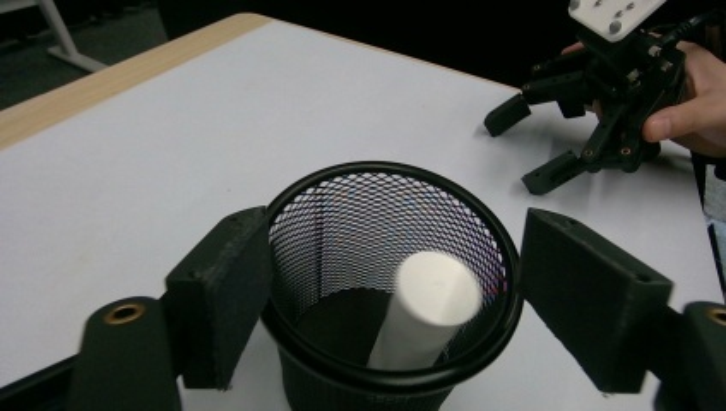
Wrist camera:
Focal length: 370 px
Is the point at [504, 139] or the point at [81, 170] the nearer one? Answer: The point at [81, 170]
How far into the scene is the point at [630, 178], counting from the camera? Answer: About 31.4 cm
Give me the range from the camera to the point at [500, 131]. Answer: About 33.7 cm
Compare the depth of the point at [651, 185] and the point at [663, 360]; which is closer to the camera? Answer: The point at [663, 360]
